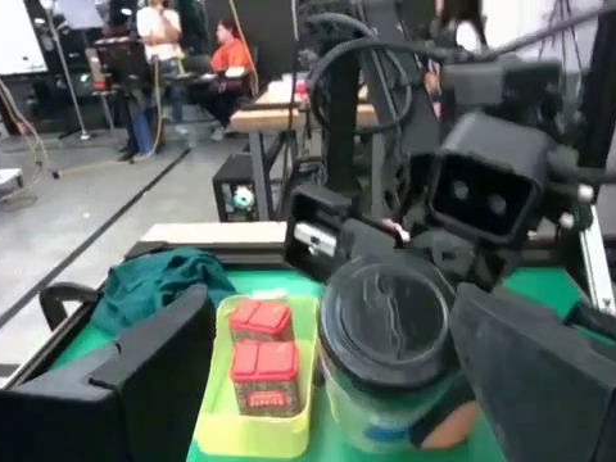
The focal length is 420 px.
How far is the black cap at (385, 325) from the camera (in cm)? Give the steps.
True span ≈ 4.0 cm
Opposite edges: (382, 255), (389, 388)
Span in the image = √((389 − 382)² + (388 − 255)²) = 133 px
Distance from the camera = focal length × true span ÷ span in the image = 420 × 4.0 ÷ 133 = 12.6 cm
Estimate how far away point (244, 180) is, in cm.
236.0
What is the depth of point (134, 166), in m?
4.26
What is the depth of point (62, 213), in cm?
326.1
